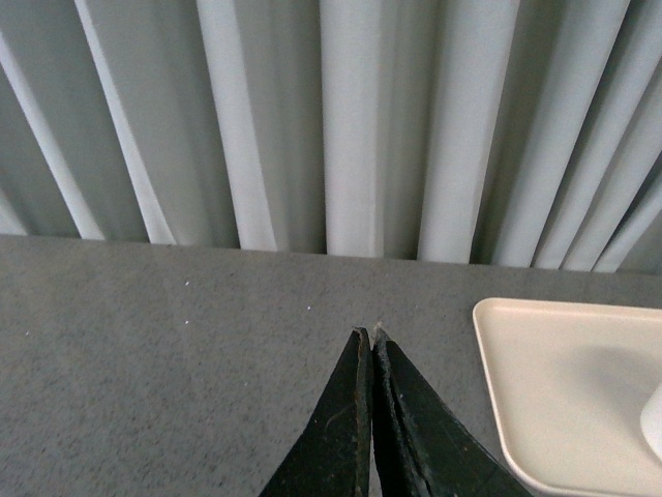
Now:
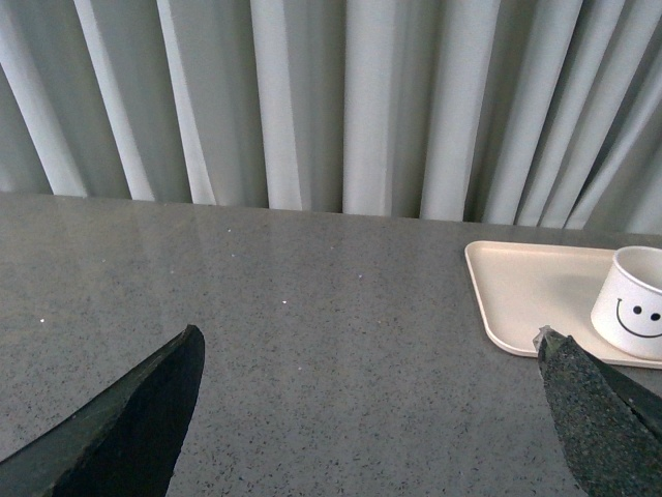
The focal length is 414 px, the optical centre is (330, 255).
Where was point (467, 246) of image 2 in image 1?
[475, 306]
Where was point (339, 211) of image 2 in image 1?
[323, 252]
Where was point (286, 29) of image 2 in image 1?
[240, 40]
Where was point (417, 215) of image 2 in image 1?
[414, 257]
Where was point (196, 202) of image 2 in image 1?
[152, 242]
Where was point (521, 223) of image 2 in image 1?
[540, 265]
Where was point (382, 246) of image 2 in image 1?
[371, 305]
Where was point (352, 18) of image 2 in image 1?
[325, 23]
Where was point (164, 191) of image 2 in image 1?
[117, 228]
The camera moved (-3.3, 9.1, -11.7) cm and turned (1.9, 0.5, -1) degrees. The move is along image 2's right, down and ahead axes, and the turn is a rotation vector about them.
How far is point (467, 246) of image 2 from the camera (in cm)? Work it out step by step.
Same point in image 1: (475, 306)
Lens distortion: small
Without the rotation = (475, 306) rotated by (-1.9, -0.5, 1) degrees = (471, 322)
Shift in y = 322 - 246 = 76 px
Pixels from centre = 322 - 255 = 67 px
Depth = (focal length × move down - pixels from centre × move ahead) / shift = (414 × 9.1 - 67 × (-11.7)) / 76 = (3767.4 - (-783.9)) / 76 = 4551.3 / 76 = 59.9 cm
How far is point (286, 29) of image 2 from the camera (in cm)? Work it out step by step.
Same point in image 1: (240, 40)
Lens distortion: small
Without the rotation = (240, 40) rotated by (-1.9, -0.5, 1) degrees = (241, 55)
Shift in x = 241 - 286 = -45 px
Pixels from centre = 241 - 330 = -89 px
Depth = (focal length × move right - pixels from centre × move ahead) / shift = (414 × (-3.3) - (-89) × (-11.7)) / (-45) = (-1366.2 - 1041.3) / (-45) = -2407.5 / (-45) = 53.5 cm
